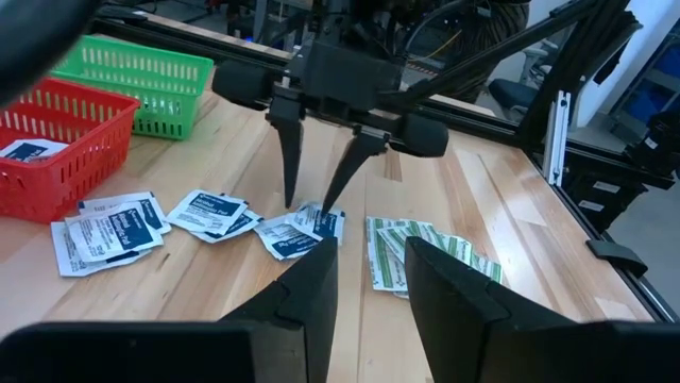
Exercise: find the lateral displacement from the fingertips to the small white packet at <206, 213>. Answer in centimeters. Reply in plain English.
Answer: For the small white packet at <206, 213>: 11.9 centimetres to the left.
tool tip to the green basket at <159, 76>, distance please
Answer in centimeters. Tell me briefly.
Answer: roughly 39.1 centimetres
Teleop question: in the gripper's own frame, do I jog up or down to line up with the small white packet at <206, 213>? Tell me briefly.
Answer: The gripper should go down.
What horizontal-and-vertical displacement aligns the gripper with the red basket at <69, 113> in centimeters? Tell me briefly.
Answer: Adjust 24.1 centimetres to the left and 2.2 centimetres up.
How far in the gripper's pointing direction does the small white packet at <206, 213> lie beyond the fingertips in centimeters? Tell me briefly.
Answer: Close to 15.5 centimetres.
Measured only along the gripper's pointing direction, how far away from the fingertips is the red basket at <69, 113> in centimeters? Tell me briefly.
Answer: About 19.6 centimetres.
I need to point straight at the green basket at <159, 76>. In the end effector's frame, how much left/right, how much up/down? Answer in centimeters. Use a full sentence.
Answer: It's 22.1 centimetres to the left and 5.0 centimetres up in the gripper's frame.
